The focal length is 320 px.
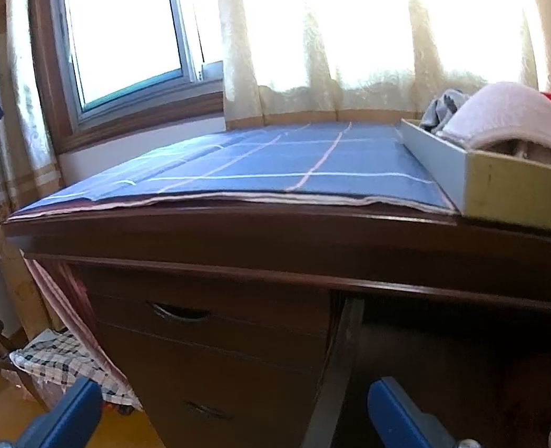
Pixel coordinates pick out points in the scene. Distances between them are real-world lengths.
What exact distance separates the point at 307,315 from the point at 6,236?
1.191 feet

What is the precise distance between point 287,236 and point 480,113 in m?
0.147

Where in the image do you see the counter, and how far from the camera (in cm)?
(295, 239), 17.9 cm

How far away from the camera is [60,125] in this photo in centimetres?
102.4

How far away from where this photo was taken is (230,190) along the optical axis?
18.8 centimetres

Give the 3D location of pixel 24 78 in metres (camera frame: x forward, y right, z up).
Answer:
(0.838, -0.876, 0.604)

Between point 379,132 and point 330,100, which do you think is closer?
point 379,132

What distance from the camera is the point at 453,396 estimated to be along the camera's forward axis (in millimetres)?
200

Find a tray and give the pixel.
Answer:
[522, 202]

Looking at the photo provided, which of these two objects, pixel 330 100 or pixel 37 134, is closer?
pixel 330 100

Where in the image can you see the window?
[122,17]

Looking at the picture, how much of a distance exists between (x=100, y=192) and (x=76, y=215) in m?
0.031

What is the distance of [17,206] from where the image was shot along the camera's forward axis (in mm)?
949

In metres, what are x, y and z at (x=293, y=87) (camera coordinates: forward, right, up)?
(0.689, 0.048, 0.313)

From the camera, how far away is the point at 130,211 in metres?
0.211

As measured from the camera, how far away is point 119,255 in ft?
0.782

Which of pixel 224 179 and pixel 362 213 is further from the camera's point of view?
pixel 224 179

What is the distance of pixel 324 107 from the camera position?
687 mm

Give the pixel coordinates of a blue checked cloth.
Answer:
(269, 170)

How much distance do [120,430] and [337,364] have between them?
902mm

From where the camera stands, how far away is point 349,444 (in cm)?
17.4
